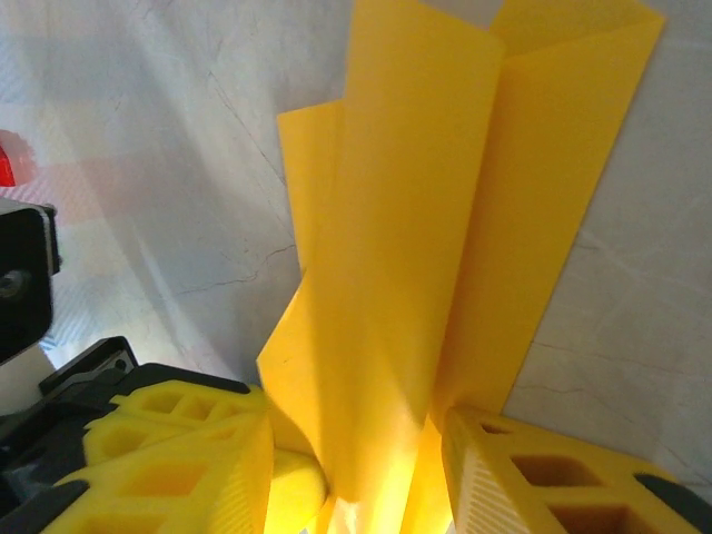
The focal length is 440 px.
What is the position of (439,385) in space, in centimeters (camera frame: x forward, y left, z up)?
(8.7, -1.8, -2.3)

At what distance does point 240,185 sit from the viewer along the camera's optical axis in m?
0.126

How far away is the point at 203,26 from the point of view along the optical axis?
116mm

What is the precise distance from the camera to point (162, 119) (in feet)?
0.492

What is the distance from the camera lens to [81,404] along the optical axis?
12.8 cm

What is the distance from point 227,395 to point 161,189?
8.5cm

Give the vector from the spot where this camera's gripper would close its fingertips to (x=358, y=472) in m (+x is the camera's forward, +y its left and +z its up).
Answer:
(0.008, 0.000, -0.012)

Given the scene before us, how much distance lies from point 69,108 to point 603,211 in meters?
0.257

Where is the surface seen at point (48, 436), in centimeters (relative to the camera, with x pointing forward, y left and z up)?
(12.3, 8.6, -4.8)

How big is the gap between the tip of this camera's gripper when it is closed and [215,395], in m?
0.061

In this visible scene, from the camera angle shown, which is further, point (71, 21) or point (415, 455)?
point (71, 21)

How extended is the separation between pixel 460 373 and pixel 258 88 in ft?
0.266

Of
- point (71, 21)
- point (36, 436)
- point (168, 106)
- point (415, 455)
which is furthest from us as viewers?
point (71, 21)

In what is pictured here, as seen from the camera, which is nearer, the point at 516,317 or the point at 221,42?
the point at 516,317

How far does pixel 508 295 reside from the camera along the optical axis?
0.240ft

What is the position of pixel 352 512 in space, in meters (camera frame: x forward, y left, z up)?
(0.109, 0.000, -0.061)

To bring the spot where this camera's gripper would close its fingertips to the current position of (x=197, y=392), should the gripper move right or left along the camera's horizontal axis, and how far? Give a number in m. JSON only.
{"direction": "left", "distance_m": 0.049}

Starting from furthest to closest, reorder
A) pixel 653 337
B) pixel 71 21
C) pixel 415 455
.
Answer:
pixel 71 21 → pixel 415 455 → pixel 653 337

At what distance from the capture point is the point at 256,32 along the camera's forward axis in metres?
0.101

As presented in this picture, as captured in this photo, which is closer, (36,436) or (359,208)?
(359,208)

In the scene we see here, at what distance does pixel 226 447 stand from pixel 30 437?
0.085m

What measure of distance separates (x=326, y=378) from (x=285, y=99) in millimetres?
66

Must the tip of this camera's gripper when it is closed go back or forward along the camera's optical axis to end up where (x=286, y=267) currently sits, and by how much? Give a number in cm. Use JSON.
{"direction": "forward", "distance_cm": 2.9}

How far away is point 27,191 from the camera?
0.398 meters

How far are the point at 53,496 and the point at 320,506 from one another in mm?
72

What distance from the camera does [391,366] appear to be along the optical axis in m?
0.085

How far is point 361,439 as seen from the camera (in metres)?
0.097
